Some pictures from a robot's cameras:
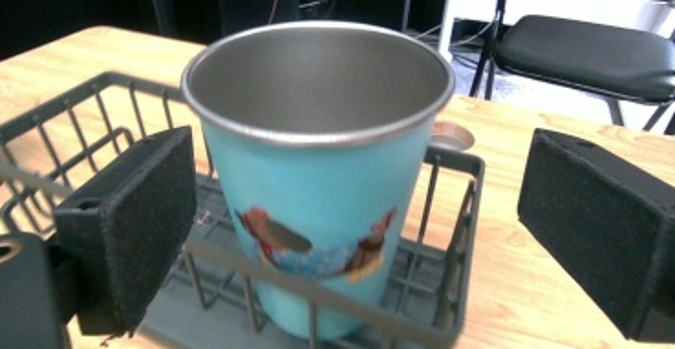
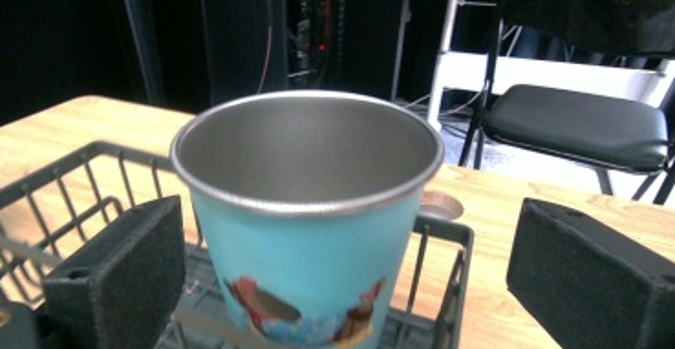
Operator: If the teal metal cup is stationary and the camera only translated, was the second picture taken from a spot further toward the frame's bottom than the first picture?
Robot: no
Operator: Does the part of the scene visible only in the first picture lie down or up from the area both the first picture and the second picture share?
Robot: down
